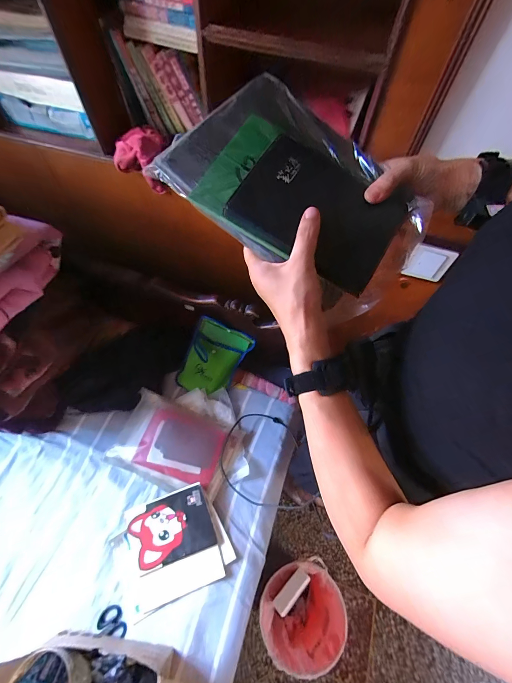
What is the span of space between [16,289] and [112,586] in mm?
732

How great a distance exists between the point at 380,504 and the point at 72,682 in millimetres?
710

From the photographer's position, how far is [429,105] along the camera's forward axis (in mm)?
451

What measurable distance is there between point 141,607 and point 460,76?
1.149 m

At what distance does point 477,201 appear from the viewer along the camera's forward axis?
0.356 metres

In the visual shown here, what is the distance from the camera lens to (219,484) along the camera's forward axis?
761 millimetres

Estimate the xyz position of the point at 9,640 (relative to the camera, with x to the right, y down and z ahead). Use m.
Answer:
(-0.530, 0.642, 0.634)

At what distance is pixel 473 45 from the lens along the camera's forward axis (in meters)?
0.387

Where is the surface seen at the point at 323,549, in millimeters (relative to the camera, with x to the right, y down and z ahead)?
(272, 833, 1185)

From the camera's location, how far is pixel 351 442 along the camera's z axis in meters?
0.282

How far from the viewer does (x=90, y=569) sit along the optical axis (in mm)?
708

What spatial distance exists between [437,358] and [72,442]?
0.922 metres

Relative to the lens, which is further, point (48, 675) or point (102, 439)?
point (102, 439)

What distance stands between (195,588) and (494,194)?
925 millimetres

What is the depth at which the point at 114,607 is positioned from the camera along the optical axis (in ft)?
2.224

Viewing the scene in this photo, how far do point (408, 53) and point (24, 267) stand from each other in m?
0.848

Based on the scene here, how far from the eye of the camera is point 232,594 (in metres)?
0.682

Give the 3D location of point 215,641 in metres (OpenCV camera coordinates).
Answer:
(-0.090, 0.663, 0.653)

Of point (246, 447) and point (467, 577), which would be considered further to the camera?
point (246, 447)

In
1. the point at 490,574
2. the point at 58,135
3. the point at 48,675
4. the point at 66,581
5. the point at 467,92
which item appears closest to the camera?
the point at 490,574

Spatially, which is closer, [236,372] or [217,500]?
[217,500]

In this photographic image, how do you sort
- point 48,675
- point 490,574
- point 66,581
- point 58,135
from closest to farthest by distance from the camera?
point 490,574
point 48,675
point 66,581
point 58,135

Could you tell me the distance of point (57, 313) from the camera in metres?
0.783
